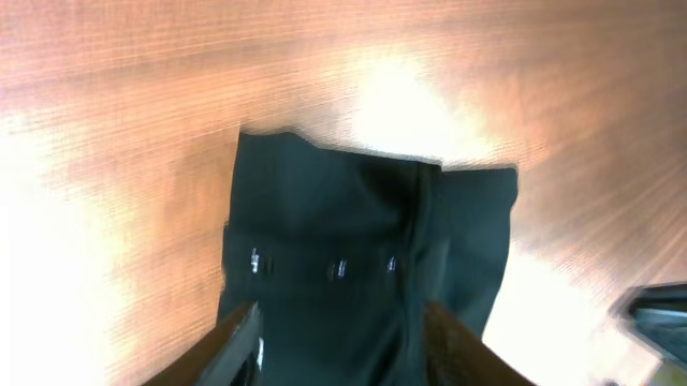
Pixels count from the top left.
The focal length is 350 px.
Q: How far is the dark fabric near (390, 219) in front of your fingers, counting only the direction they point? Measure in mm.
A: Something like 164 millimetres.
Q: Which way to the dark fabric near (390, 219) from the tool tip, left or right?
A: Should be right.
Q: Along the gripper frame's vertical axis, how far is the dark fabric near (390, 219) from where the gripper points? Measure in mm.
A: You'd move 65 millimetres down.
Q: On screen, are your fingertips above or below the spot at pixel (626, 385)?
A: In the 2D image, the fingertips are above the spot at pixel (626, 385).
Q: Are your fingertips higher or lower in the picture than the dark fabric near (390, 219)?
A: In the picture, the fingertips appear lower than the dark fabric near (390, 219).
